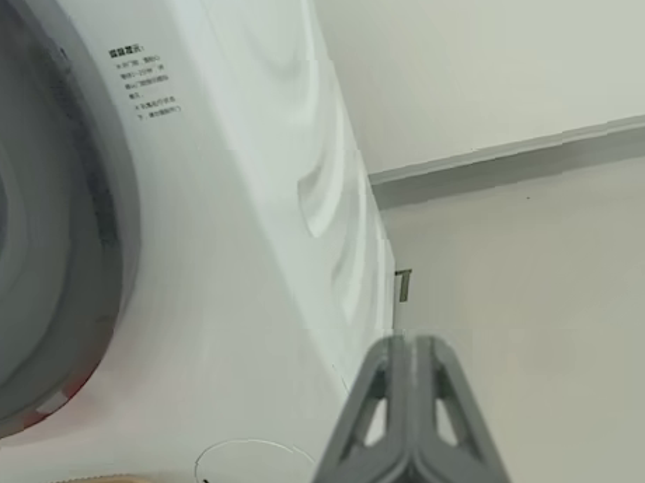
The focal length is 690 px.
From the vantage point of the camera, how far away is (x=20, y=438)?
22.97 inches

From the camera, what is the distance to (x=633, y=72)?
950 mm

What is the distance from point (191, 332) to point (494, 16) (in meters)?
0.649

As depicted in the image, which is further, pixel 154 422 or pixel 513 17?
pixel 513 17

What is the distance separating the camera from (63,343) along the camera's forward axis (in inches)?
19.02

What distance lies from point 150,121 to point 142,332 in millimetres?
165

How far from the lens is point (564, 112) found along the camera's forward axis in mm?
991

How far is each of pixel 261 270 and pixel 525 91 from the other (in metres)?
0.635

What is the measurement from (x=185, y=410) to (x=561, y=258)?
1.781ft

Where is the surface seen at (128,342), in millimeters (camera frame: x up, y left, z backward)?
(-78, 149, -531)

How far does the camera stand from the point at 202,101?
17.46 inches

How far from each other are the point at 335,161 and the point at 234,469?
33.1 cm

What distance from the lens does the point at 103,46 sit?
1.418ft

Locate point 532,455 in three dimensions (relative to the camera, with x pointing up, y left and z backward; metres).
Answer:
(-0.200, -0.195, -0.610)

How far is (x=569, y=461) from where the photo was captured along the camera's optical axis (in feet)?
1.931

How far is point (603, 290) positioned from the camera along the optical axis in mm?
790

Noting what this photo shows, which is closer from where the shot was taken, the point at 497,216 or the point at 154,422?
the point at 154,422

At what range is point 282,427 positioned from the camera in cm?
56.4

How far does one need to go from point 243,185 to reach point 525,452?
1.204ft

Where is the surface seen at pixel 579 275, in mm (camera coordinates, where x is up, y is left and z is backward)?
(-41, -318, -838)

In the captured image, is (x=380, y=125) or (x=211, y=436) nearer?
(x=211, y=436)
